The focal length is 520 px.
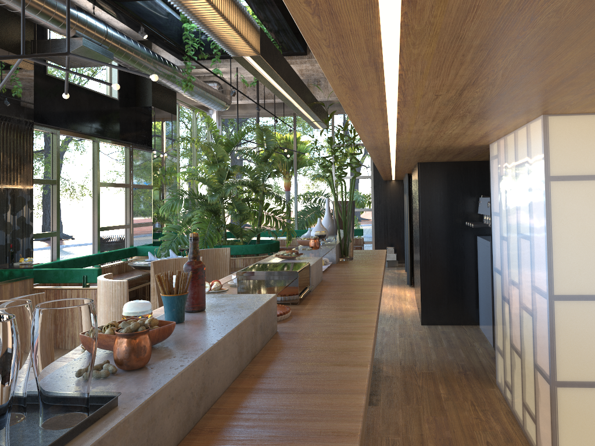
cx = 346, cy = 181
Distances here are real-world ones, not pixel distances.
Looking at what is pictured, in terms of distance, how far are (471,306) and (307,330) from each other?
183 inches

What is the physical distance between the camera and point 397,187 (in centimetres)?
1257

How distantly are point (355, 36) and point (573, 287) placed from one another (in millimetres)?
2089

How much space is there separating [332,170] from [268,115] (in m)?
2.16

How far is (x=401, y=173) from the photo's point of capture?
944 centimetres

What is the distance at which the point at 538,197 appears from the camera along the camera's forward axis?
2968 mm

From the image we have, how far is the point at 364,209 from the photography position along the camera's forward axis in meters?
12.8

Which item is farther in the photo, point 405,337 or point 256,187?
point 256,187

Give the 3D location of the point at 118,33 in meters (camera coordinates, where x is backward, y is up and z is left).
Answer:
(-6.64, 1.91, 2.94)

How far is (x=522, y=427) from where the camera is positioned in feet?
11.4

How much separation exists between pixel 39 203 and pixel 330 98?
22.7ft

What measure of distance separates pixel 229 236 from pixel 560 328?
10663mm

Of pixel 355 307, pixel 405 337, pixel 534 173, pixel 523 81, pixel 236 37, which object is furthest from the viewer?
pixel 405 337

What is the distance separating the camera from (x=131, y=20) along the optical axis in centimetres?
694

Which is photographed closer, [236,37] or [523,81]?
[523,81]

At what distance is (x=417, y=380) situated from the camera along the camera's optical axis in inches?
176

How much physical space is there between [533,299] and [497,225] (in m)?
1.12

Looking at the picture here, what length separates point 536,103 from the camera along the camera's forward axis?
2.50m

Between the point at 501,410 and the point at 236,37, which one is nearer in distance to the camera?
the point at 236,37

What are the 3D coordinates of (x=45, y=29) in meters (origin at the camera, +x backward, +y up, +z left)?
(-6.69, 1.97, 3.91)

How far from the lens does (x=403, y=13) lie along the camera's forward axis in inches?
48.9

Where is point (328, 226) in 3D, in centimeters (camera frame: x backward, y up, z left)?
(-454, -39, 16)

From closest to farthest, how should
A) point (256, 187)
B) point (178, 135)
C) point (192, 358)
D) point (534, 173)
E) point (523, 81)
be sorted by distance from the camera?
point (192, 358), point (523, 81), point (534, 173), point (256, 187), point (178, 135)
